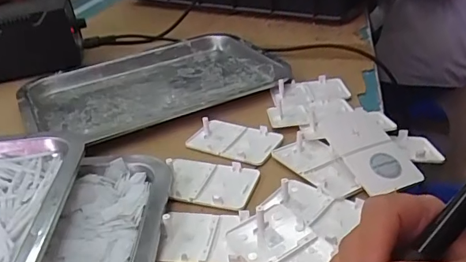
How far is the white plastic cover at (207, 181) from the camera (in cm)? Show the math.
Edges: (172, 182), (255, 187)
Real span ≈ 7.1 cm
Span in pixels = √((255 - 172)² + (187 - 182)²) = 83 px
Focal length ≈ 440 px
Depth = focal length · real span / span in pixels = 440 · 7.1 / 83 = 37.6 cm
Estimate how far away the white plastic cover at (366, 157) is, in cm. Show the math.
Edges: (336, 114), (400, 189)
Real span ≈ 8.8 cm
Span in pixels = √((400 - 336)² + (189 - 114)²) = 99 px
Depth = focal length · real span / span in pixels = 440 · 8.8 / 99 = 39.1 cm
